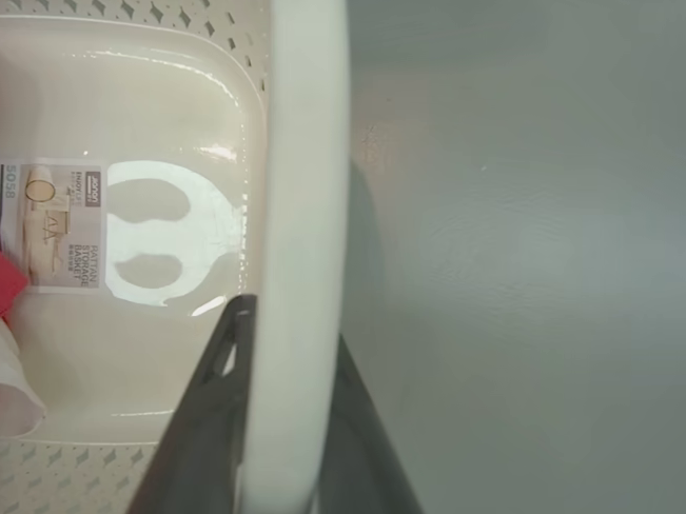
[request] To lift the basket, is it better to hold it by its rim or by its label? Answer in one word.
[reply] Rim
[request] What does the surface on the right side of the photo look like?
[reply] Plain, smooth and grey
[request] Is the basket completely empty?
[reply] No, part of a red item and a pale item can be seen inside it.
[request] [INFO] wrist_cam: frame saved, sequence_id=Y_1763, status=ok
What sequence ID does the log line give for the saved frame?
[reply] The sequence ID is Y_1763.
[request] is the spot at pixel column 69, row 123 closer than 40 centimeters to the camera
[reply] Yes
